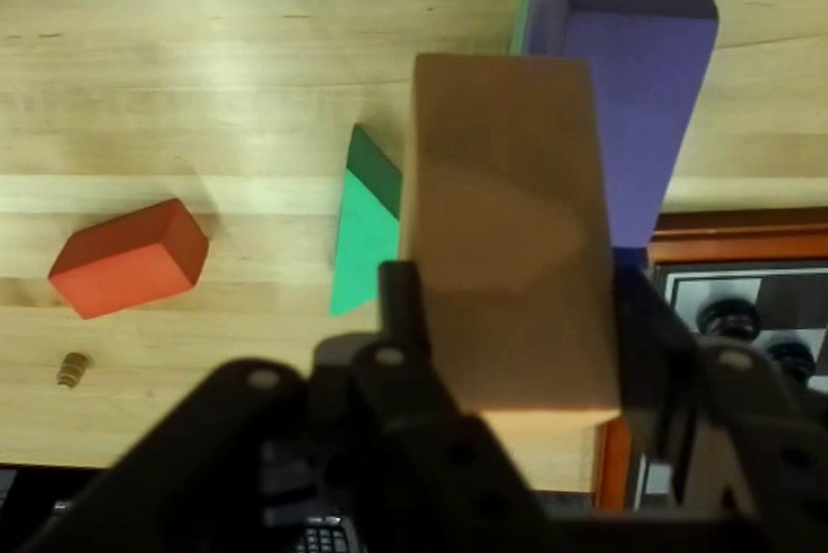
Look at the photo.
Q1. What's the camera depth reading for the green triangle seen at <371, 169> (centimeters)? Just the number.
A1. 39.7

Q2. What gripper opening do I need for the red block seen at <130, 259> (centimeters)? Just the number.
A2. 5.0

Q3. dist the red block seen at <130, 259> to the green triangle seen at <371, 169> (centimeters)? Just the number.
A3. 13.7

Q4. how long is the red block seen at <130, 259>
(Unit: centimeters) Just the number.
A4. 8.5

